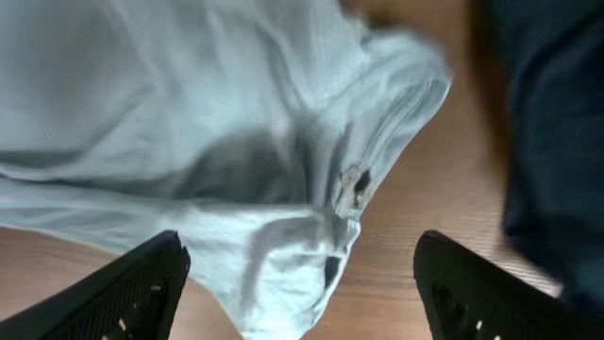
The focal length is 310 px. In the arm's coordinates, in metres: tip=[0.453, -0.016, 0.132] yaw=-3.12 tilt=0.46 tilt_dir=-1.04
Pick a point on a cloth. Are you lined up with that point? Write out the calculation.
Cloth: pixel (212, 119)
Where the gripper would land: (342, 213)
Error right in the picture ≈ -0.105 m
Error up in the picture ≈ 0.070 m
Picture right, in the arm's axes = (cos(yaw), sin(yaw)) = (cos(-3.12), sin(-3.12)) = (-1.000, -0.022)
Picture up, in the arm's axes = (-sin(yaw), cos(yaw)) = (0.022, -1.000)
Move = error right × picture right + error up × picture up = -0.105 × (-1.000, -0.022) + 0.070 × (0.022, -1.000) = (0.107, -0.068) m
New position = tip + move = (0.453, -0.016) + (0.107, -0.068) = (0.560, -0.084) m
Length of the move = √(0.107² + (-0.068)²) = 0.127 m
Lined up (within 0.02 m)? 0.127 ≥ 0.02, so no
